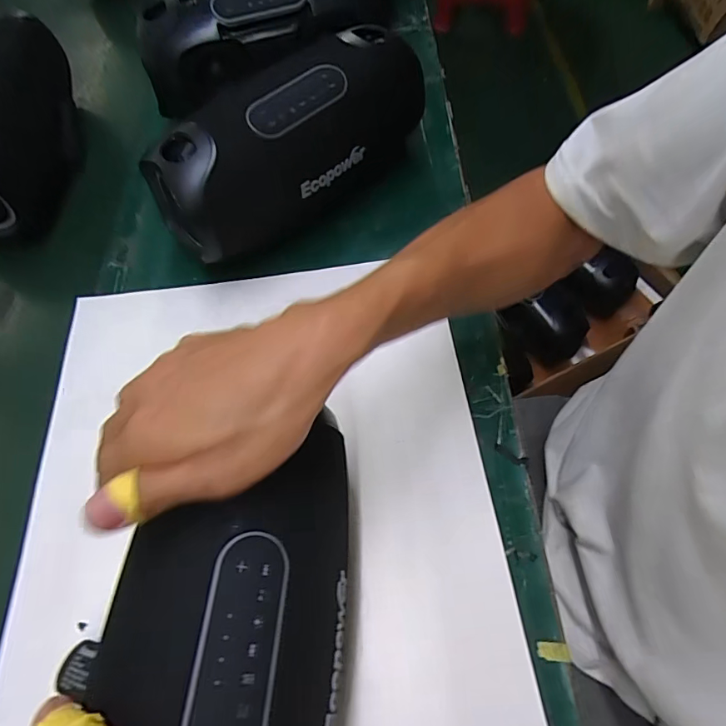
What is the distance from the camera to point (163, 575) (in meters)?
0.32

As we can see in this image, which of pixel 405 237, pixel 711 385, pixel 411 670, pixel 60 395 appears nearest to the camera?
pixel 711 385

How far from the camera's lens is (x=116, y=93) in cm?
70.8

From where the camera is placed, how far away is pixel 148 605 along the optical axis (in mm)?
315

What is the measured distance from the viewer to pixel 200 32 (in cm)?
50.9

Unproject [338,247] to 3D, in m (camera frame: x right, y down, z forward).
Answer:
(-0.026, -0.123, 0.495)

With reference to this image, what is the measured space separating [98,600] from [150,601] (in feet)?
0.22

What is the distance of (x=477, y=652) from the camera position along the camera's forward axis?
1.069 ft

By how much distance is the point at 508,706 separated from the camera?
31.0cm

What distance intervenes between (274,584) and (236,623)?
2.4 cm

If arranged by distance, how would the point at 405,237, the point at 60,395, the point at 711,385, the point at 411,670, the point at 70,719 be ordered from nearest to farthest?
the point at 70,719
the point at 711,385
the point at 411,670
the point at 60,395
the point at 405,237

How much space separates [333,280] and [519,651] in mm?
362

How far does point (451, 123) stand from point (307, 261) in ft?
0.94

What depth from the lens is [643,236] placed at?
11.29 inches

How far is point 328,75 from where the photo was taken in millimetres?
431

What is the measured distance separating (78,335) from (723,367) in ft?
1.70

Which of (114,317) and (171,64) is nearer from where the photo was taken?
(114,317)

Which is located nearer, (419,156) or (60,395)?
(60,395)

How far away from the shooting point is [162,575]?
0.32m

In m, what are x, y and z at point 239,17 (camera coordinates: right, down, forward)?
(-0.136, -0.381, 0.513)

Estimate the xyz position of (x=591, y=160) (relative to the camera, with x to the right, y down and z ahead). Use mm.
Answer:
(144, -128, 293)

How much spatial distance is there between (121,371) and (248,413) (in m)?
0.29

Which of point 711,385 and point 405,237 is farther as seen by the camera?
point 405,237
